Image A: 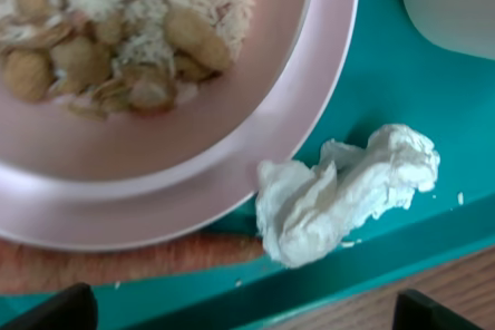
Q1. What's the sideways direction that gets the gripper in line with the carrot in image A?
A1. left

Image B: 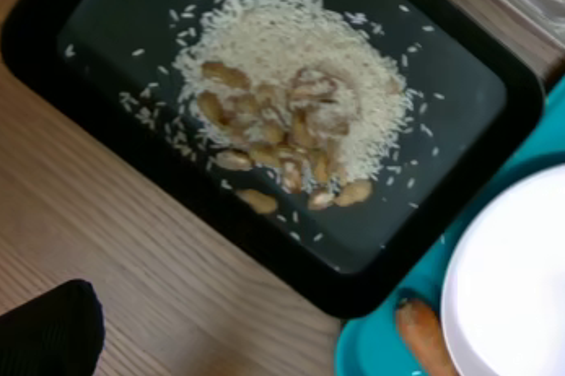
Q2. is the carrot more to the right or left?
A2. right

